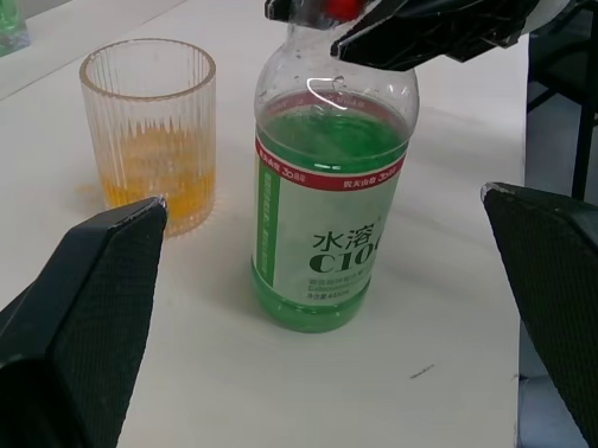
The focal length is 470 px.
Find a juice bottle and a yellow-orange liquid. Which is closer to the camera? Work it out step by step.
Juice bottle: pixel (336, 121), depth: about 17.1 cm
Yellow-orange liquid: pixel (165, 162), depth: about 25.4 cm
Depths: 17.1 < 25.4
Closer to the camera: juice bottle
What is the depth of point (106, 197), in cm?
28.5
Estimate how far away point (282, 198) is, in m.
0.193
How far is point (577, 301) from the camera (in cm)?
7.0
